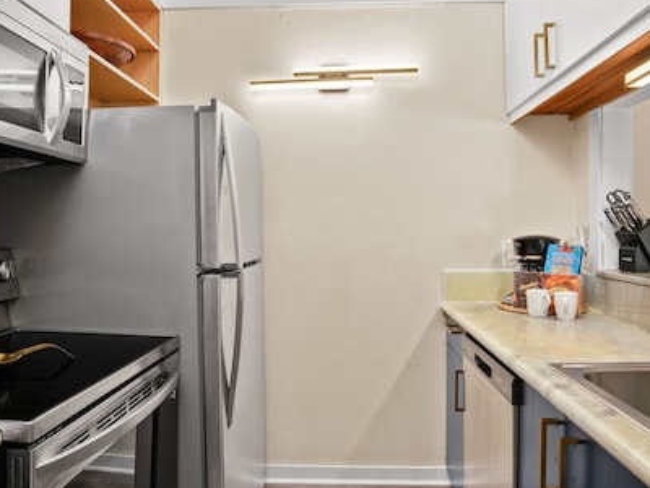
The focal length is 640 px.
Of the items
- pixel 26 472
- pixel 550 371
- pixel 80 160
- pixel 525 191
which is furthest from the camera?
pixel 525 191

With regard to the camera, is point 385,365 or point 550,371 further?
point 385,365

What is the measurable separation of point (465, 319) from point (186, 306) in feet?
3.29

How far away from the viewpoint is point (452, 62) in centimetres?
291

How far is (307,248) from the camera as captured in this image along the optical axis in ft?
9.71

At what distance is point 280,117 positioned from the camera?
9.70 ft

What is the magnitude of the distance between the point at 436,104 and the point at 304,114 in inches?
23.9

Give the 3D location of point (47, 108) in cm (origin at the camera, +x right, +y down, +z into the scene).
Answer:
(-71, -35, 165)

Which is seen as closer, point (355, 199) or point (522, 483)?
point (522, 483)

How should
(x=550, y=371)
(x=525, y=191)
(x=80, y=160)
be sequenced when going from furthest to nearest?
(x=525, y=191) > (x=80, y=160) > (x=550, y=371)

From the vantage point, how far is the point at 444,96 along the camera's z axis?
291 centimetres

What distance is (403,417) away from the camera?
116 inches

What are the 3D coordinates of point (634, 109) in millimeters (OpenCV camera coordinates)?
(1274, -552, 2587)

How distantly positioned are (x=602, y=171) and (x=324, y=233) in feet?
4.01

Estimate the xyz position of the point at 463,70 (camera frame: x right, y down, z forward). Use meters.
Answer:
(0.64, -0.79, 2.91)

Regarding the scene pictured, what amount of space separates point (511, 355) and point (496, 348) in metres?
0.14

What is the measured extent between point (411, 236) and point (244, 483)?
1290mm

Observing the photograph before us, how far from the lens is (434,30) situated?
2915 millimetres

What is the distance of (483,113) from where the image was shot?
2.91 meters

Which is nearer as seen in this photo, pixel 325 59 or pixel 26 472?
pixel 26 472

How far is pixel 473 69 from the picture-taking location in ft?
9.54

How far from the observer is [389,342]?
2945 mm

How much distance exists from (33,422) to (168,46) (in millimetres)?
2246
